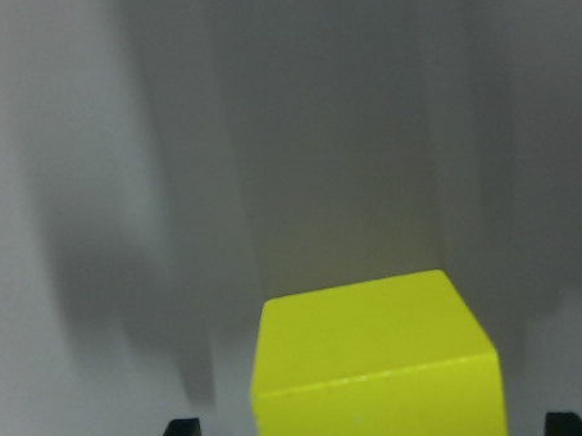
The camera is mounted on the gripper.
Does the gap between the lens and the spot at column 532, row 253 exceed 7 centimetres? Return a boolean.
true
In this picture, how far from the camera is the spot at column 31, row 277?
~16.5 centimetres
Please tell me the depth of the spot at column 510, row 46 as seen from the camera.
~14.7 centimetres
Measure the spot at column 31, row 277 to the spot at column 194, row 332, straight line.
~4.6 centimetres
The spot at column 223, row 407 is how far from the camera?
~17.4 centimetres
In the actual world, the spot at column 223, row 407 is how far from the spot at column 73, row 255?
~6.0 centimetres
